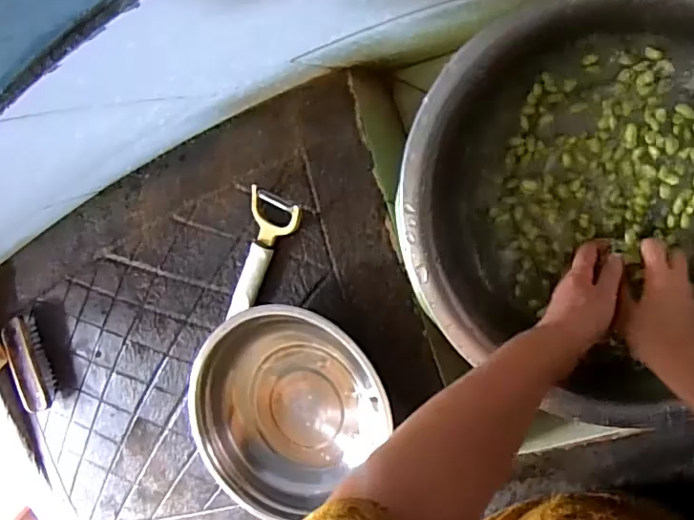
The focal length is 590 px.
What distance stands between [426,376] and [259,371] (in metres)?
0.181

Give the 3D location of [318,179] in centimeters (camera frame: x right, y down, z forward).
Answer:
(-3.1, -8.1, 58.8)

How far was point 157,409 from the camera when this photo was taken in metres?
0.688

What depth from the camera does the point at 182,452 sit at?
0.678 m

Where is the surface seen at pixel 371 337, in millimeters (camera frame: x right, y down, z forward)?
(25, 76, 574)

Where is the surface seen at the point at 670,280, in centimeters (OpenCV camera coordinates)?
(27.0, 1.0, 44.5)

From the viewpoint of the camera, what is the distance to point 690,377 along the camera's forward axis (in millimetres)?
378

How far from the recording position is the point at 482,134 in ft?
1.682

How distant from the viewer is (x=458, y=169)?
1.657 feet

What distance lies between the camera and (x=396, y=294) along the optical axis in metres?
0.563

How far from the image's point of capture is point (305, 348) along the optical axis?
1.947 ft

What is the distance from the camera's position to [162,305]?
0.668 meters

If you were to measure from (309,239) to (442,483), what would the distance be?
31.8cm

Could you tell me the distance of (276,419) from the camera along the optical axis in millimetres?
620
